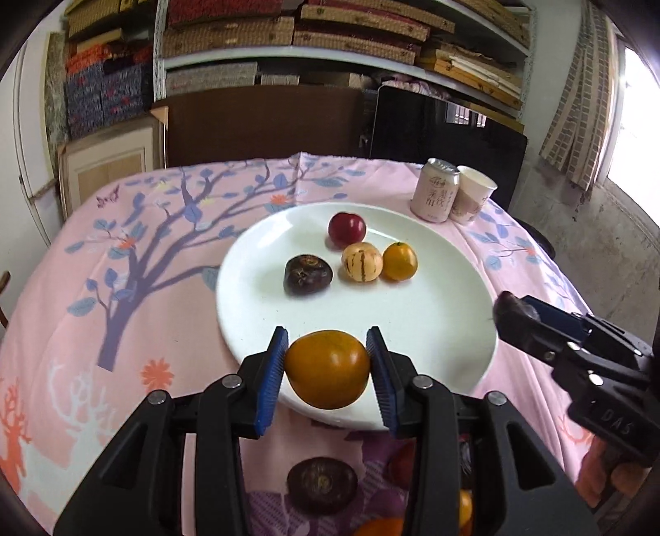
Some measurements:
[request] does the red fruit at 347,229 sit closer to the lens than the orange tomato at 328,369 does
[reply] no
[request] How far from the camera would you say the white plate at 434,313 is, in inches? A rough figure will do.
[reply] I'd say 9in.
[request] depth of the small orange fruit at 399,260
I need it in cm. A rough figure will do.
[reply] About 24cm from the camera.
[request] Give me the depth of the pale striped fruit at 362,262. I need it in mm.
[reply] The pale striped fruit at 362,262 sits about 228mm away.
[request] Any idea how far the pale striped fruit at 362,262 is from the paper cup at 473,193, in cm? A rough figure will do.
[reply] Somewhere around 25cm.
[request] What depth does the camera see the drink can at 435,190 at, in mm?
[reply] I'd say 336mm.
